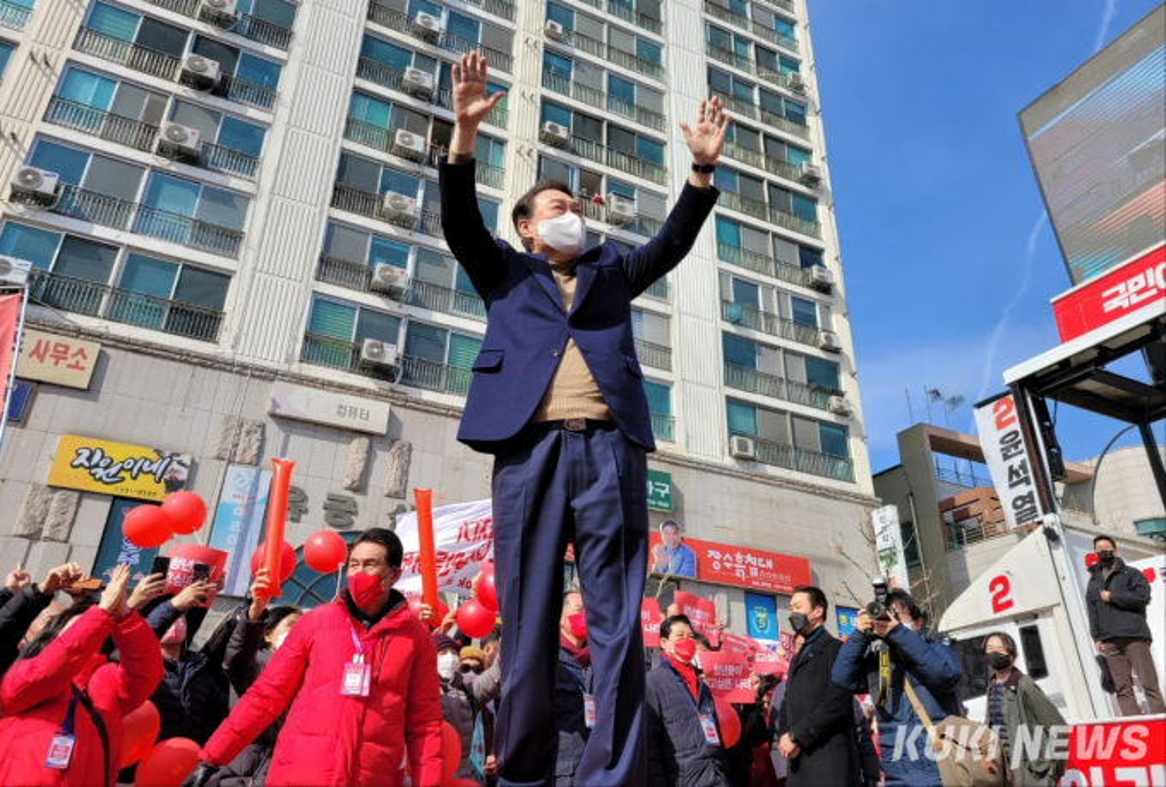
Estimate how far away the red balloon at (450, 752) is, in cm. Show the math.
Endpoints: (444, 720), (445, 784)
Real size ~ 36.5 cm
Size in pixels = sqrt((445 - 444)**2 + (784 - 720)**2) = 64 px
Focal length ~ 800 px
Distance from the camera = focal length * real size / size in pixels = 800 * 36.5 / 64 = 456.2 cm
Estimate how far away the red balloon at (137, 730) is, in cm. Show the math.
Endpoints: (147, 700), (120, 768)
Real size ~ 37.7 cm
Size in pixels = sqrt((147 - 120)**2 + (768 - 700)**2) = 73 px
Distance from the camera = focal length * real size / size in pixels = 800 * 37.7 / 73 = 413.2 cm
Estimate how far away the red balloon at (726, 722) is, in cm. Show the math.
Endpoints: (717, 696), (728, 749)
Real size ~ 41.4 cm
Size in pixels = sqrt((728 - 717)**2 + (749 - 696)**2) = 54 px
Distance from the camera = focal length * real size / size in pixels = 800 * 41.4 / 54 = 613.3 cm
